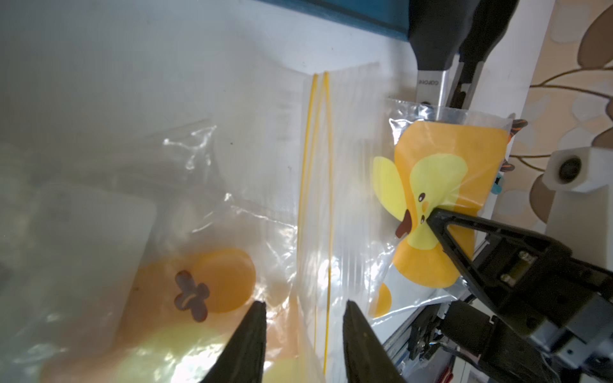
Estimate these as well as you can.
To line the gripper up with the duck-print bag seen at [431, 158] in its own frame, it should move 0.096 meters to the right and 0.035 meters up.
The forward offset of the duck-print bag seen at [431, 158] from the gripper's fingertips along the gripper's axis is 0.092 meters.
